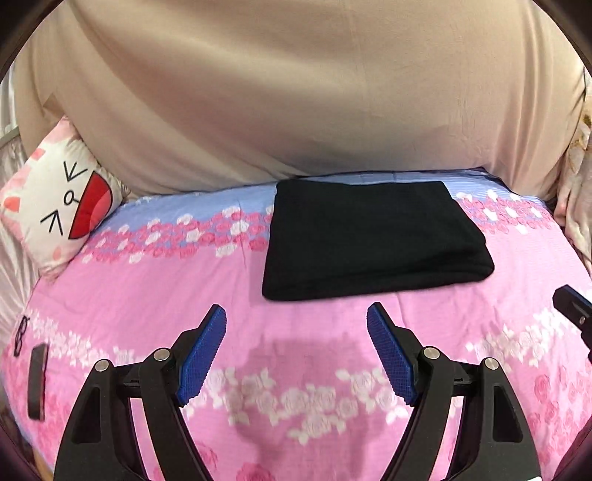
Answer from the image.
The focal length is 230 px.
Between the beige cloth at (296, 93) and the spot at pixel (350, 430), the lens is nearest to the spot at pixel (350, 430).
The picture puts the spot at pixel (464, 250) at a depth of 9 inches.
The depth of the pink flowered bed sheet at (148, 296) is 11 inches.
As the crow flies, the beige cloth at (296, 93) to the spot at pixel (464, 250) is 12 inches.
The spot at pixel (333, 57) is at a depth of 9 inches.
